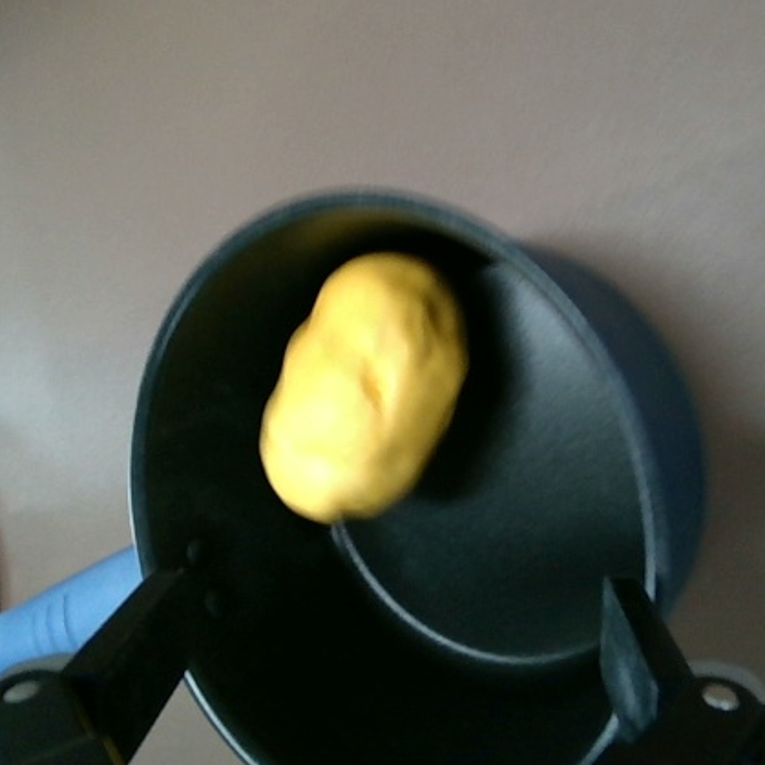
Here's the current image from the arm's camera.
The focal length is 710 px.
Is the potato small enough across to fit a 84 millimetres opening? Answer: Yes.
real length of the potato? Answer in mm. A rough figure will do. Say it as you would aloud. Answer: Ninety-four millimetres.
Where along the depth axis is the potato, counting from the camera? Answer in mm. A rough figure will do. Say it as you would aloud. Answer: Two hundred twenty-three millimetres.
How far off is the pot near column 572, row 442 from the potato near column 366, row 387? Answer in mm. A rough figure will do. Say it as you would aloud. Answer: Seventy-four millimetres.
